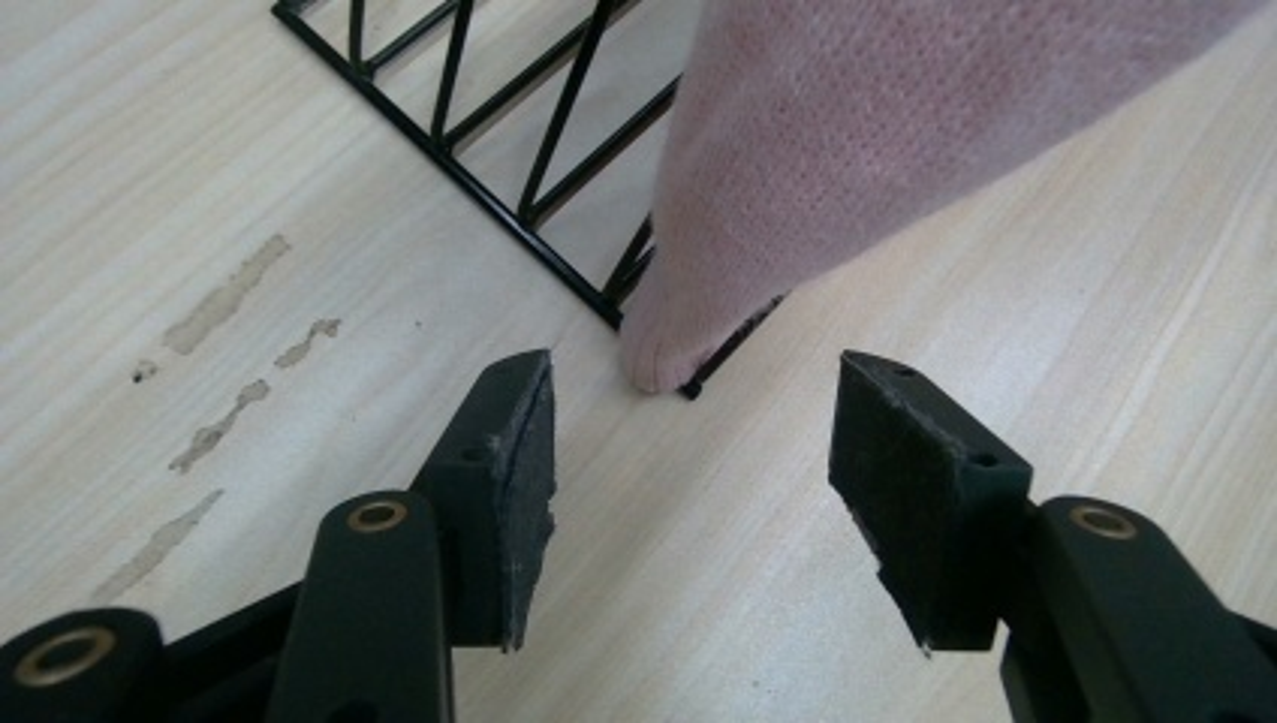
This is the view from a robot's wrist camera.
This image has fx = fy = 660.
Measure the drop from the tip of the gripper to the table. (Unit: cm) The drop is 6.1 centimeters.
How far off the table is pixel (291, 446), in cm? It's 0.0 centimeters up.
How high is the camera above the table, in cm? It's 17.2 centimeters up.
